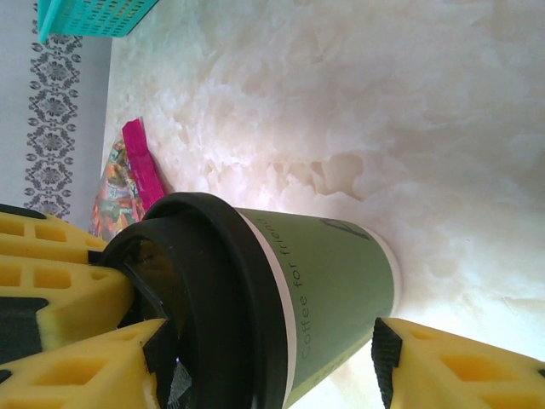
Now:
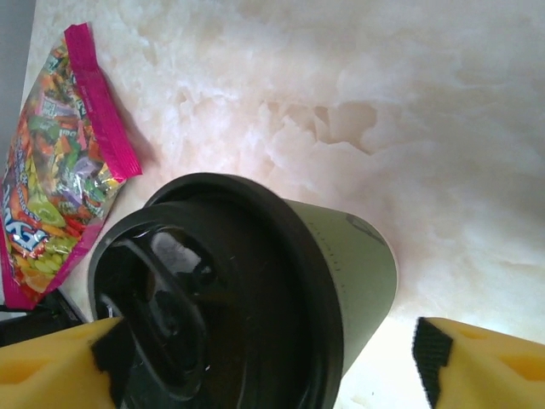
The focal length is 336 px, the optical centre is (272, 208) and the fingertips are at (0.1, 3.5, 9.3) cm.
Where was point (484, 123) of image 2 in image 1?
[458, 157]
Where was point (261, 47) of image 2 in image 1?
[263, 117]
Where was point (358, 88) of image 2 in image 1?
[343, 140]
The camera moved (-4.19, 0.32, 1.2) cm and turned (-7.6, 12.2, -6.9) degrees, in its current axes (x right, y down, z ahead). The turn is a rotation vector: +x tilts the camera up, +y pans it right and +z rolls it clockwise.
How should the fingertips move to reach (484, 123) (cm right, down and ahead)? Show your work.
In image 1: (458, 157)
Lens distortion: small
With the camera's turn undone = (458, 157) rotated by (7.6, -12.2, 6.9) degrees = (383, 134)
Disparity in x = 383 - 484 = -101 px
Pixels from centre = 383 - 272 = 111 px
Depth = (focal length × move right - pixels from centre × move ahead) / disparity = (336 × (-4.19) - 111 × 1.2) / (-101) = (-1407.84 - 133.2) / (-101) = -1541.04 / (-101) = 15.3 cm
Right of the camera = (x - centre x) × depth / focal length = (484 - 272) × 15.3 / 336 = 9.7 cm
Down from the camera = (y - centre y) × depth / focal length = (123 - 208) × 15.3 / 336 = -3.9 cm
Offset = (right, down, depth) - fingertips = (9.7, -3.9, 15.3) - (0.1, 3.5, 9.3) = (9.6, -7.4, 6.0) cm
Is that point where the fingertips would close? no
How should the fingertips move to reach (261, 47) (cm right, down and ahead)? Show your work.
In image 1: (263, 117)
Lens distortion: small
With the camera's turn undone = (263, 117) rotated by (7.6, -12.2, 6.9) degrees = (203, 59)
Disparity in x = 203 - 261 = -58 px
Pixels from centre = 203 - 272 = -69 px
Depth = (focal length × move right - pixels from centre × move ahead) / disparity = (336 × (-4.19) - (-69) × 1.2) / (-58) = (-1407.84 - (-82.8)) / (-58) = -1325.04 / (-58) = 22.8 cm
Right of the camera = (x - centre x) × depth / focal length = (261 - 272) × 22.8 / 336 = -0.7 cm
Down from the camera = (y - centre y) × depth / focal length = (47 - 208) × 22.8 / 336 = -10.9 cm
Offset = (right, down, depth) - fingertips = (-0.7, -10.9, 22.8) - (0.1, 3.5, 9.3) = (-0.8, -14.4, 13.5) cm
Is that point where the fingertips would close? no
